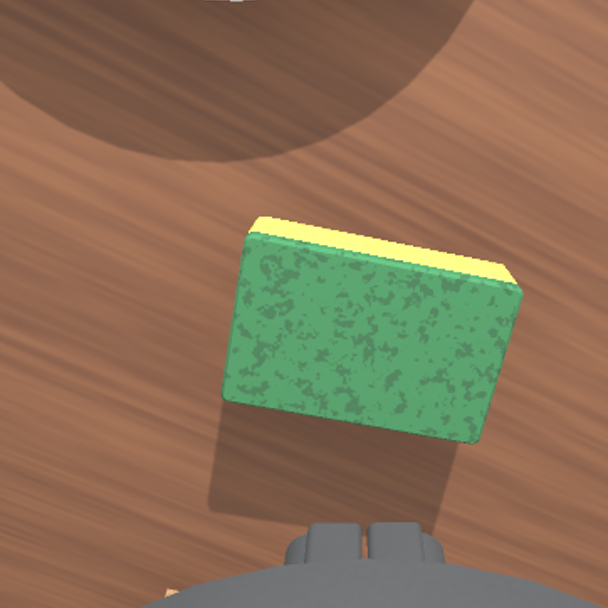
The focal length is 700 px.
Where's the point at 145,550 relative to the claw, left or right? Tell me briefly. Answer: Left, no doubt.
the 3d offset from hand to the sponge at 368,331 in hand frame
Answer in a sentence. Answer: The sponge at 368,331 is 0.1 inches to the right, 0.1 inches up and 3.9 inches forward.
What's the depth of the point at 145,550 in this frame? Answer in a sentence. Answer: It's 10.8 inches away.
